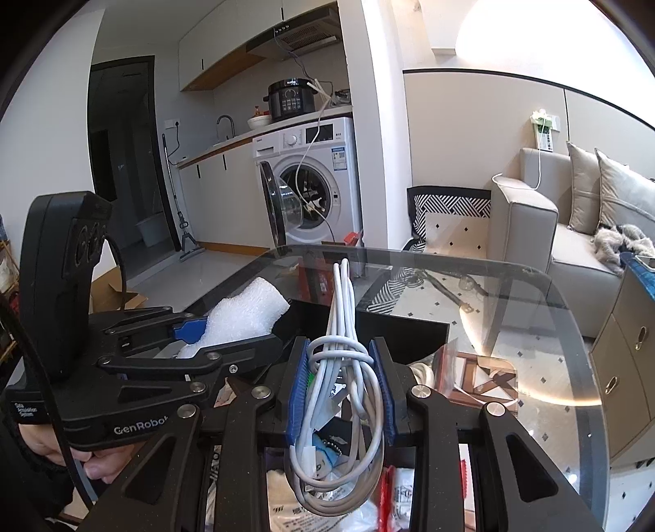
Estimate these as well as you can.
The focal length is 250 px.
Q1. Find the depth of point (177, 307).
A: 131.2 centimeters
B: 209.1 centimeters
C: 333.3 centimeters
A1. A

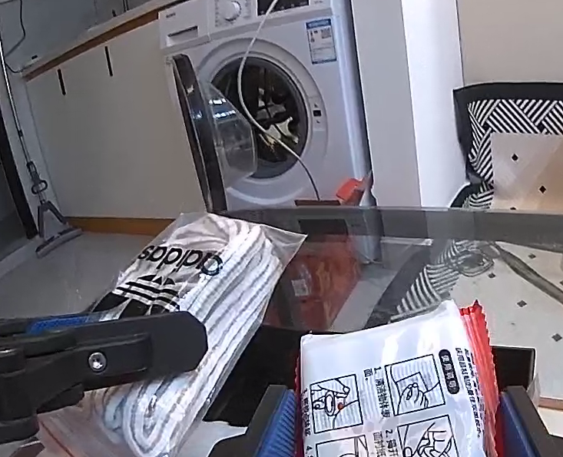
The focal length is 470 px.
Q2. Find the depth of point (55, 40).
A: 320.7 centimeters
B: 214.9 centimeters
A2. B

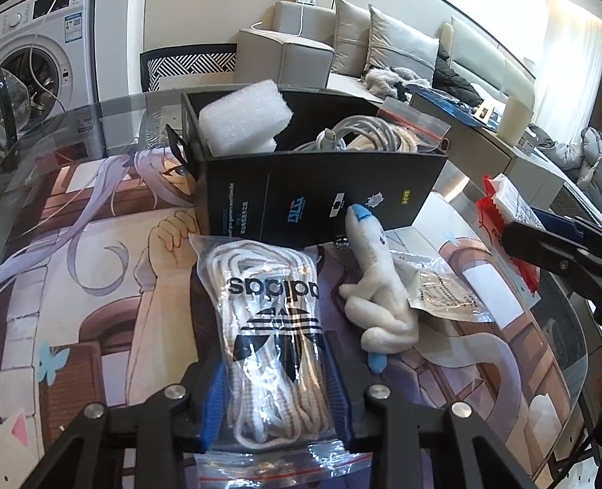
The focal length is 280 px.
Q3. Find the depth of point (57, 242).
A: 4.0 centimeters
B: 29.0 centimeters
C: 14.9 centimeters
D: 7.7 centimeters
A3. C

